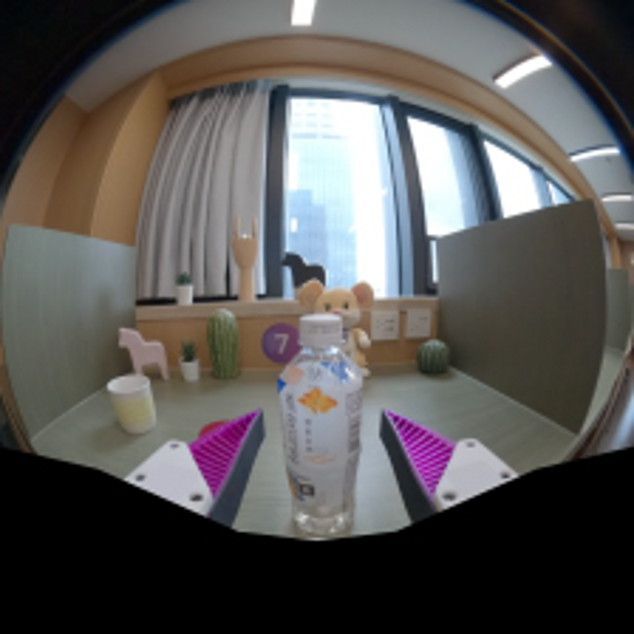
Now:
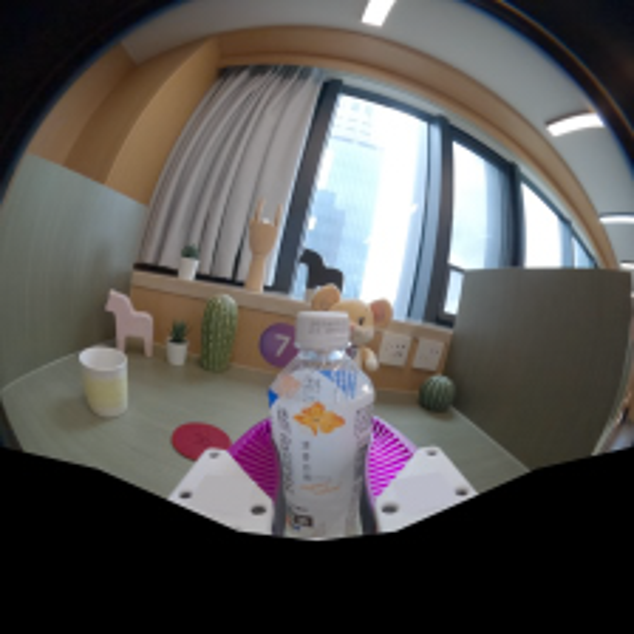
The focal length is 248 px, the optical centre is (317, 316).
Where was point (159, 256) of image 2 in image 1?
[156, 288]
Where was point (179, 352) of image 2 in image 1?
[193, 368]
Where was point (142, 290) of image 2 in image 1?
[148, 322]
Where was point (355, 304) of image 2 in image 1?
[337, 292]
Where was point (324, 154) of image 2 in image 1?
[286, 160]
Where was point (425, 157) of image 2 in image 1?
[384, 138]
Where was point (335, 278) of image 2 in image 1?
[316, 273]
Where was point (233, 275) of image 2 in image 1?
[227, 291]
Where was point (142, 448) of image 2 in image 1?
hidden
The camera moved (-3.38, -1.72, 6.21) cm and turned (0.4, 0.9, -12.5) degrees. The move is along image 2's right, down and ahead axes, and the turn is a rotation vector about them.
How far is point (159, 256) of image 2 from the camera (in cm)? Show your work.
Same point in image 1: (156, 288)
Lens distortion: too large to triangulate
Depth by eye ≈ 80.1 cm
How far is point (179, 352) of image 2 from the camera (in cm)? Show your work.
Same point in image 1: (193, 368)
Lens distortion: too large to triangulate
Depth by eye ≈ 52.1 cm
